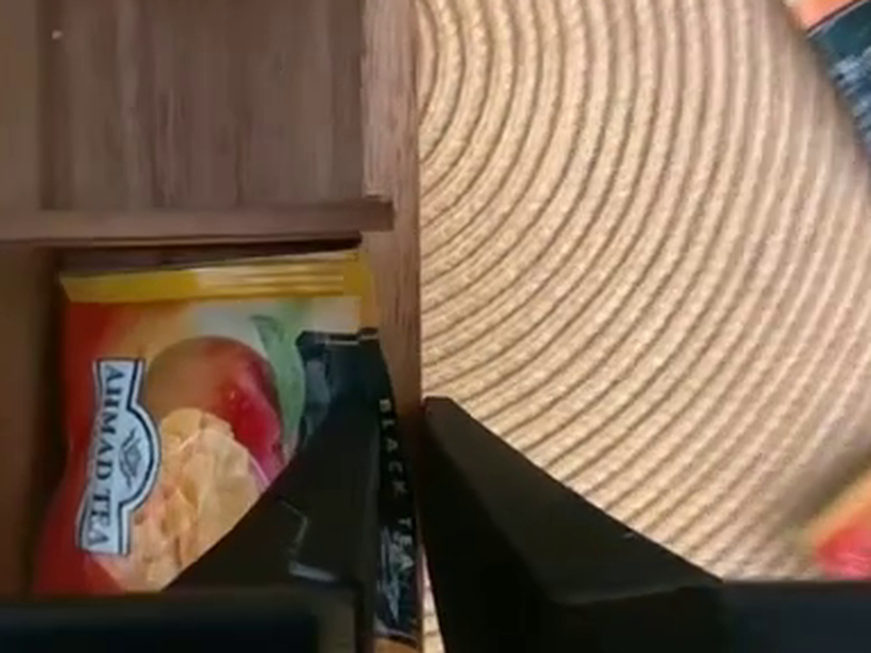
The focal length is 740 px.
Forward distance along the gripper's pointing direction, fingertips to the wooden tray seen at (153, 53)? 6.7 cm
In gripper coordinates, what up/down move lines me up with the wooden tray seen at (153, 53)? 5.3 cm up
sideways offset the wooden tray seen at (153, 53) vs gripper 4.9 cm left
